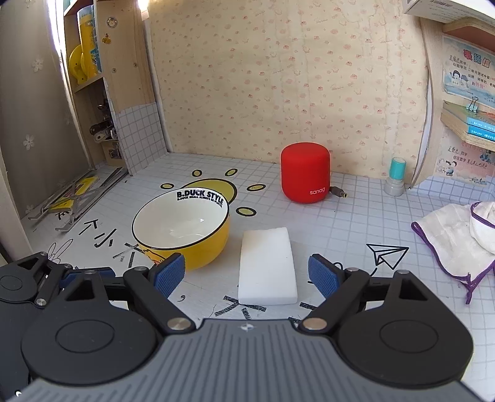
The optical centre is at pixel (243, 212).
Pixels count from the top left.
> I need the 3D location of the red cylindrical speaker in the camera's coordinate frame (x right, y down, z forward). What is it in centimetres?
(8.1, -5.6, 31.9)
